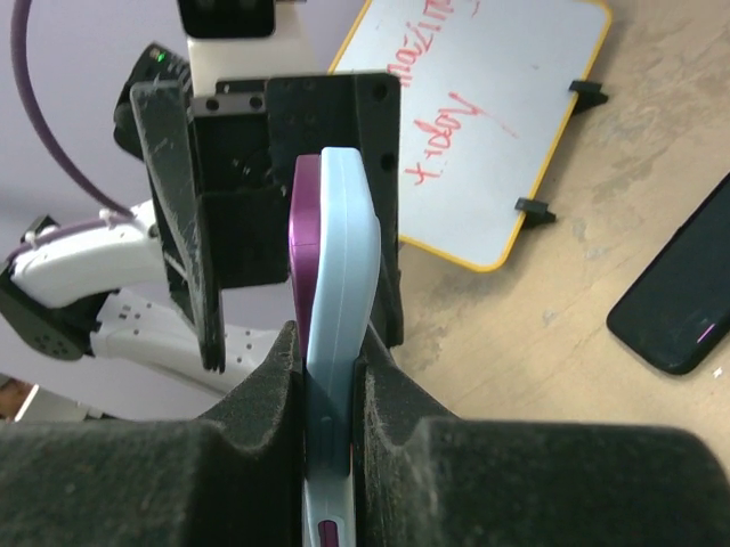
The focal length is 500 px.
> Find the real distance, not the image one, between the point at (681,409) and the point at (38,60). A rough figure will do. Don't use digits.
thirty-one inches
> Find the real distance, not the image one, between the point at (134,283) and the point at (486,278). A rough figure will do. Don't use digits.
fifteen inches
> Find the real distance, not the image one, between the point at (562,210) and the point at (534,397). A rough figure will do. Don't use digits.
eight inches
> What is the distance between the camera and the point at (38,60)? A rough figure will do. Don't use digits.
twenty-four inches
